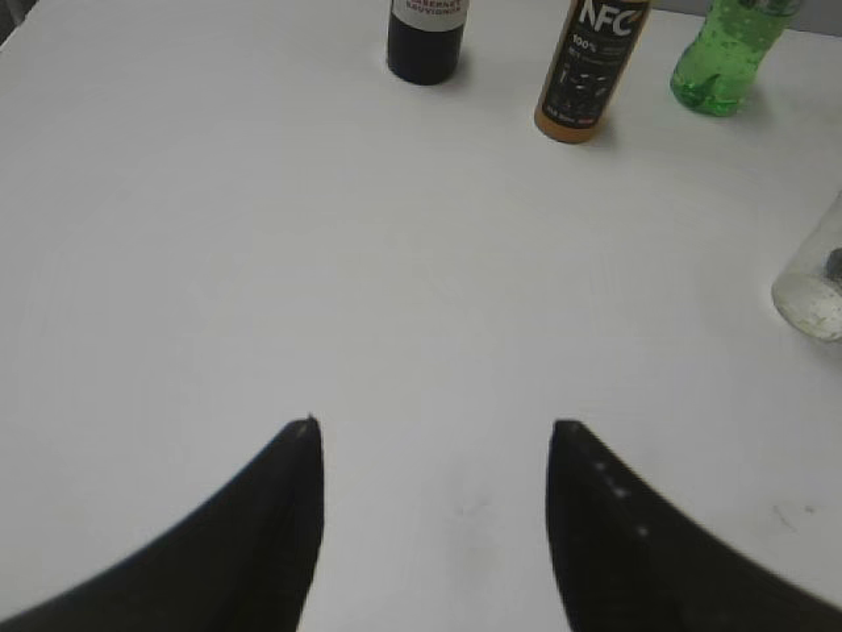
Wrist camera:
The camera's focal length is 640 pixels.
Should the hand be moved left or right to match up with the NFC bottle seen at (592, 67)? Right.
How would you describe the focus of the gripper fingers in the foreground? The gripper fingers in the foreground appear somewhat blurred.
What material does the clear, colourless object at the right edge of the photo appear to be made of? It appears to be made of transparent glass or plastic.
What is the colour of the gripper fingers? Black or very dark grey
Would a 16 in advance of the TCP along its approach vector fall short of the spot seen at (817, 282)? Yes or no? No.
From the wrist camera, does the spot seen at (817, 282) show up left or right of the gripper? Right.
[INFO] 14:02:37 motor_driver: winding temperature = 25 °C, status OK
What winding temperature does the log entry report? The log entry reports a winding temperature of 25 °C.
